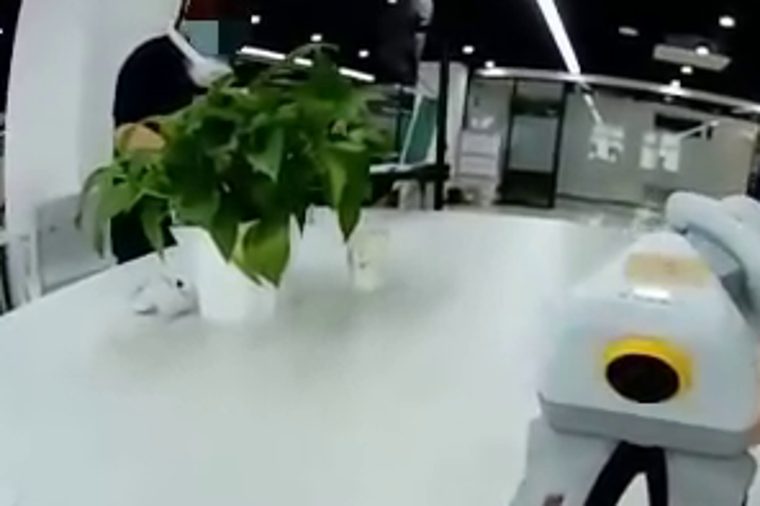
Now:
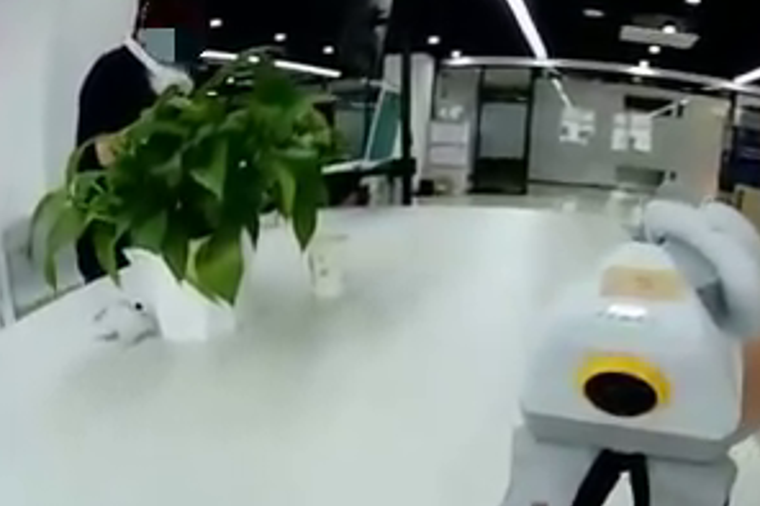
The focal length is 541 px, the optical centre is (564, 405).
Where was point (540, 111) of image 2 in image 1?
[570, 127]
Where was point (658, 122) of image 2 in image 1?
[687, 142]
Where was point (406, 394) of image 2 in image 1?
[442, 380]
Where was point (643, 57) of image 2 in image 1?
[675, 77]
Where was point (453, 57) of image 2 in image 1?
[486, 68]
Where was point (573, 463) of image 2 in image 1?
moved
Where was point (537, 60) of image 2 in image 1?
[570, 75]
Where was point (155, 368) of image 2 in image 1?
[192, 344]
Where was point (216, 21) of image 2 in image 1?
[256, 19]
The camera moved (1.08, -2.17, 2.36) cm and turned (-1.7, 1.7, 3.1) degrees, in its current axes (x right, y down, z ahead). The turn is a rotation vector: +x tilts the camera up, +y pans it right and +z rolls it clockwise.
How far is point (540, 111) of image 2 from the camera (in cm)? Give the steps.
In image 1: (570, 127)
Lens distortion: too large to triangulate
Depth ≈ 529.5 cm
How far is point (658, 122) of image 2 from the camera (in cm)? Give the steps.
In image 1: (687, 142)
Lens distortion: too large to triangulate
Depth ≈ 523.5 cm
